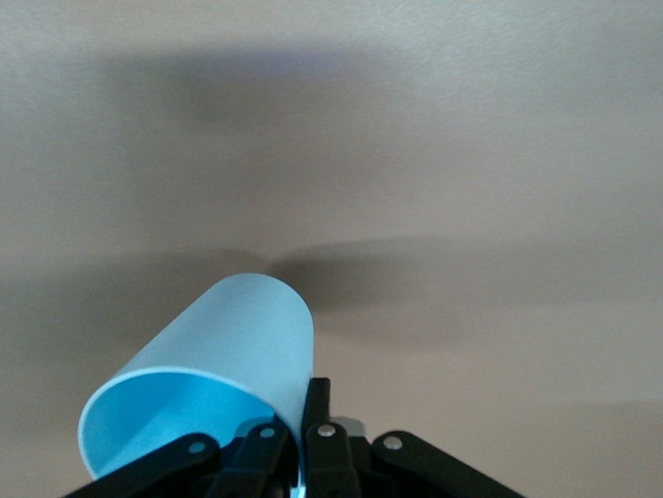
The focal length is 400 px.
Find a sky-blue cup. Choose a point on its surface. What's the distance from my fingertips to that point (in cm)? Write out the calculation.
Where the fingertips would meet: pixel (307, 396), depth ≈ 16.4 cm
Sky-blue cup: pixel (231, 363), depth ≈ 12.3 cm
Ahead = object depth - fingertip depth = 12.3 - 16.4 = -4.1 cm
Right of the fingertips ≈ -2.1 cm
Down from the fingertips ≈ -2.5 cm
Distance = √(ahead² + right² + down²) = √((-4.1)² + (-2.1)² + (-2.5)²) = 5.2 cm
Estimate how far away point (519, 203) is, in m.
0.207
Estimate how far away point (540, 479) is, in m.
0.301
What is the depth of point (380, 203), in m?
0.209
